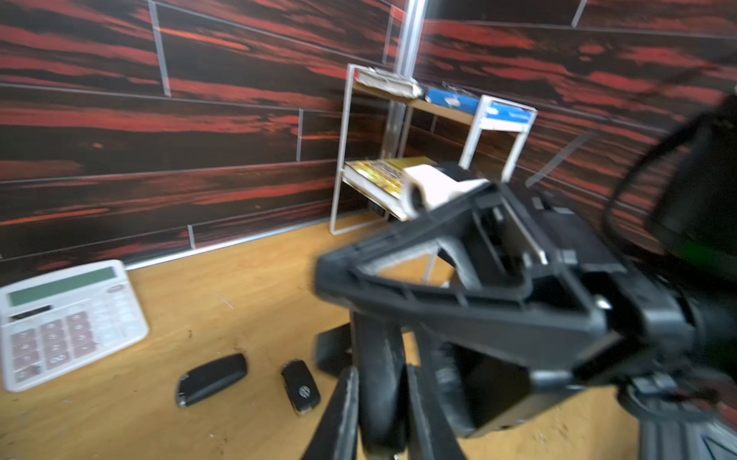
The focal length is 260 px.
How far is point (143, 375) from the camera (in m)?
0.320
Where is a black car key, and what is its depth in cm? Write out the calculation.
Location: (303, 393)
Opposite edges: (289, 362), (311, 409)
Apparent size = sqrt((311 - 289)**2 + (409 - 362)**2) = 52 px
Physical size ~ 6.3 cm
Distance = focal length * physical size / apparent size = 260 * 6.3 / 52 = 31.5 cm
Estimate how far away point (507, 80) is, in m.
0.539
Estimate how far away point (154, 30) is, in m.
0.365
